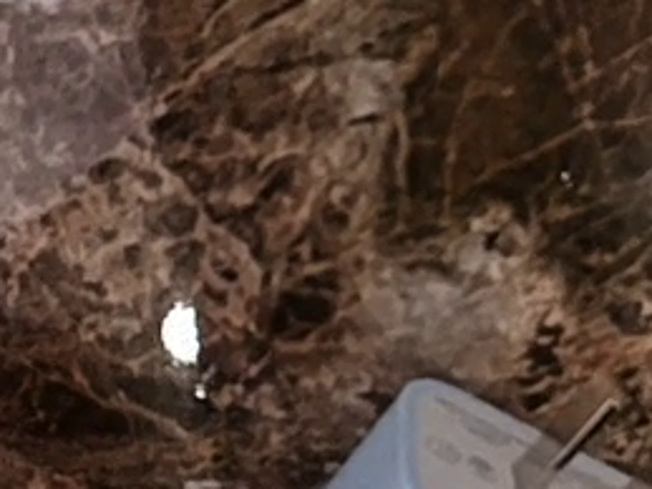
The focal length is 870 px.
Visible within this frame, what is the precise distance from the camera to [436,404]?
0.294 feet

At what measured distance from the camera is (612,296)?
0.09m

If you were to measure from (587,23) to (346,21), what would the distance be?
2.4cm

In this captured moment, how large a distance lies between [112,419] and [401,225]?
44 mm

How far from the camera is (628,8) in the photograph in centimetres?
7.8

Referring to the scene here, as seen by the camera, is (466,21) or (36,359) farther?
(36,359)

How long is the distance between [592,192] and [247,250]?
3.7cm

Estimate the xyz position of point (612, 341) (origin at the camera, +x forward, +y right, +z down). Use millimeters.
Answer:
(93, 32, 11)

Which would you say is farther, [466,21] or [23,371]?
[23,371]

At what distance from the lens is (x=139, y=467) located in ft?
0.35

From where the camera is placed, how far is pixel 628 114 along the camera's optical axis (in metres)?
0.08

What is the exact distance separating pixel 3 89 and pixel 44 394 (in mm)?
38

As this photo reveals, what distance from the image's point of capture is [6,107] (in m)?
0.09

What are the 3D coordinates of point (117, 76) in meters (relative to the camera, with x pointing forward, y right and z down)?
(0.086, -0.022, -0.017)

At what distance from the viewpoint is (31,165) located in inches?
3.59

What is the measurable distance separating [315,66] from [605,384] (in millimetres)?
49

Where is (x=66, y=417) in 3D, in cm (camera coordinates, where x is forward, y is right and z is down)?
(10.5, -3.3, 2.2)

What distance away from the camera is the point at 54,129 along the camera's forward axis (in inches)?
3.51

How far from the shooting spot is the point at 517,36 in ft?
0.26

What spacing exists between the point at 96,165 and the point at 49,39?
0.047 ft
